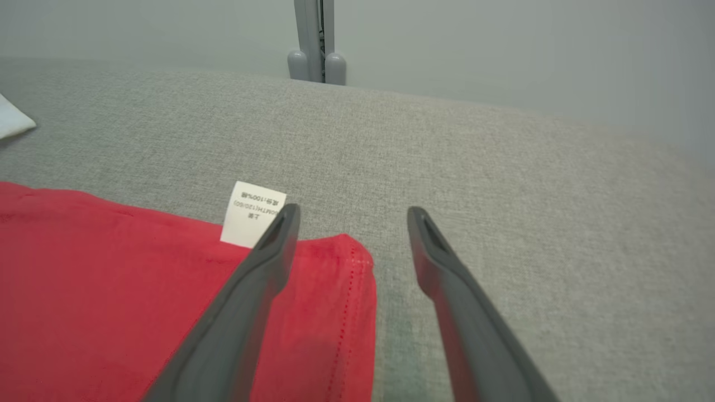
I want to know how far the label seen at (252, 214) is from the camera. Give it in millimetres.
Estimated at 132mm.
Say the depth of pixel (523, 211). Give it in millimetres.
It's roughly 166mm from the lens.
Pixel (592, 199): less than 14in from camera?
Yes.
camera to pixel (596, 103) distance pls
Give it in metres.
Maybe 0.471m.
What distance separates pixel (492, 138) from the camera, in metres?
I'd say 0.210m.
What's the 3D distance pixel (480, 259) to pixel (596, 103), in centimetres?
Best guess: 53.2cm.
